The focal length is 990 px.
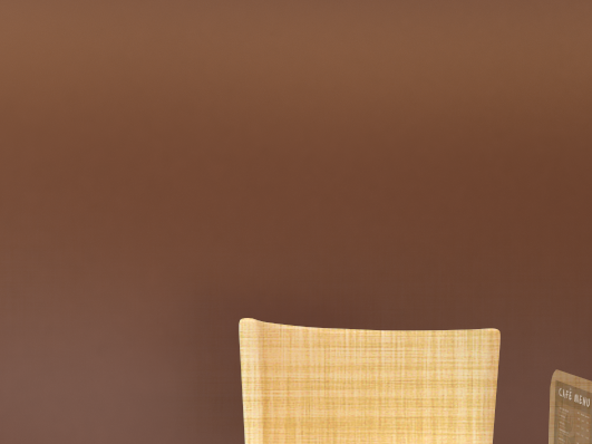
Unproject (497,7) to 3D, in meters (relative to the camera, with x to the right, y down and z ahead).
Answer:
(0.73, -0.78, 3.65)

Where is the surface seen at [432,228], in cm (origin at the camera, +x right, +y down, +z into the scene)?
(48, 2, 362)

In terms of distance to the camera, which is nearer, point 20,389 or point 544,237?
point 20,389

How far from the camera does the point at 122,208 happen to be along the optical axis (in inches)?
136

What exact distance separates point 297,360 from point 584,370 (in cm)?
134

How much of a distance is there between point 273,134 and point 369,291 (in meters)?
0.66

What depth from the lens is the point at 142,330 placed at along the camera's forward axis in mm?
3462

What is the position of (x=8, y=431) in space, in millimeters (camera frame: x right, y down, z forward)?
(-986, 719, 3351)

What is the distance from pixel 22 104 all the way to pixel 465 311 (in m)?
1.73

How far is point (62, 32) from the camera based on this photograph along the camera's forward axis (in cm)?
341

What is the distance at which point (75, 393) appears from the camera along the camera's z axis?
11.2 feet

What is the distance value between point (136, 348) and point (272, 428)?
38.4 inches

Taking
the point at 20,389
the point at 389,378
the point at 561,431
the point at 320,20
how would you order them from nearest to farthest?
1. the point at 561,431
2. the point at 389,378
3. the point at 20,389
4. the point at 320,20

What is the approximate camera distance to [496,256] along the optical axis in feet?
11.9

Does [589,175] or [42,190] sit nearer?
[42,190]

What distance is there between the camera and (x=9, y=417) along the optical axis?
11.0 feet

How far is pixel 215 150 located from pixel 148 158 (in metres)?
0.24

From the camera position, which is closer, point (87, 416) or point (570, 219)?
point (87, 416)

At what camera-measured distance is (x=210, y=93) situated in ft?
11.6

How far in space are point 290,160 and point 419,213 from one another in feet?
1.64

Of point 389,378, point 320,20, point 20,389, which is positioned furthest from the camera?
point 320,20

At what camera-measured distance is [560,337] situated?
11.9 feet

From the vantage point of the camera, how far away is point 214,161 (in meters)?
3.52
